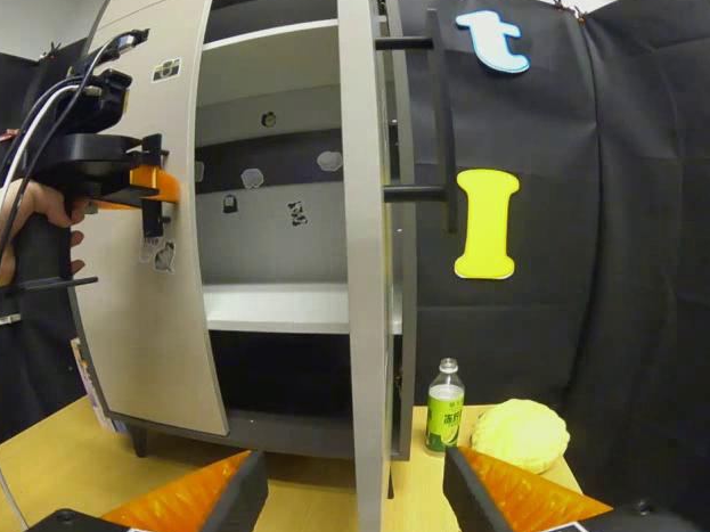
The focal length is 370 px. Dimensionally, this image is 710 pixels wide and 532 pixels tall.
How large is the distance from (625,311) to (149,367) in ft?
3.523

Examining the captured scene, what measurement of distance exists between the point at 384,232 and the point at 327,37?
18.13 inches

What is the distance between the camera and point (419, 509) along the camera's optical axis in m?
0.448

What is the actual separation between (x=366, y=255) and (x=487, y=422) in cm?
55.5

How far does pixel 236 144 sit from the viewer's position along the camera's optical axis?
0.694 meters

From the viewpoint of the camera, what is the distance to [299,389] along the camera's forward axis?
0.667 metres

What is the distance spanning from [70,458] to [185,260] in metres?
0.596

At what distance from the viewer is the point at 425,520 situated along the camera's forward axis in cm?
42.1

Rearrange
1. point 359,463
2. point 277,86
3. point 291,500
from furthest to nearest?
point 277,86, point 291,500, point 359,463

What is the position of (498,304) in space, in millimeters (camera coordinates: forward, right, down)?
(886, 372, 109)

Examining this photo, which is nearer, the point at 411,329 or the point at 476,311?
the point at 411,329

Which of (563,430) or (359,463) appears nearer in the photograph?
(359,463)

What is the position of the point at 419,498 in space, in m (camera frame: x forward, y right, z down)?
(0.477, 0.109, 0.429)

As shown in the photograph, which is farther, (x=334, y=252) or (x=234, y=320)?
(x=334, y=252)

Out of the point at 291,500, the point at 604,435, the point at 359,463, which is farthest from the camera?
the point at 604,435

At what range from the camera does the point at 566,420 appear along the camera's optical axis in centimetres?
92.8

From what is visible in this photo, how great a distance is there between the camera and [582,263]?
0.884 m

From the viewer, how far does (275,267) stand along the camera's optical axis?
725 mm

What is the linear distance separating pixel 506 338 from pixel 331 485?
25.12 inches

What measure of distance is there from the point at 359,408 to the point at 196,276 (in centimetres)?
33.7

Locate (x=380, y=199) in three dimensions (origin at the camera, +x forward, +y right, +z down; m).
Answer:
(0.149, 0.010, -0.031)

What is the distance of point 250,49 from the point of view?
449mm

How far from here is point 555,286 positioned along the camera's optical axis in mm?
888
